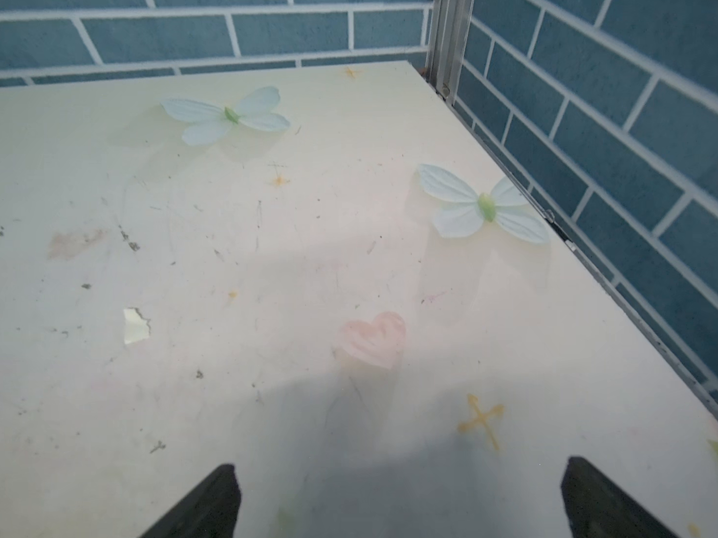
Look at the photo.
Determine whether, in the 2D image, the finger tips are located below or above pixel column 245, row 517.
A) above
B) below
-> A)
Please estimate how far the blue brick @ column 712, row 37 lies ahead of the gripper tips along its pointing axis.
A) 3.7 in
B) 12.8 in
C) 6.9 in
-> C)
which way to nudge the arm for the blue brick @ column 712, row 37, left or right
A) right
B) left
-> A)
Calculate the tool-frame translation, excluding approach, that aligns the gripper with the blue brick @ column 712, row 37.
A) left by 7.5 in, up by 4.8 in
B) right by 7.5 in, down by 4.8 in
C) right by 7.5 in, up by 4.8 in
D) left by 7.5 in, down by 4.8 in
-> C)
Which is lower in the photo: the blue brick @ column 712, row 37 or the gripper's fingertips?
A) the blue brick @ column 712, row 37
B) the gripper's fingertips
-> B)
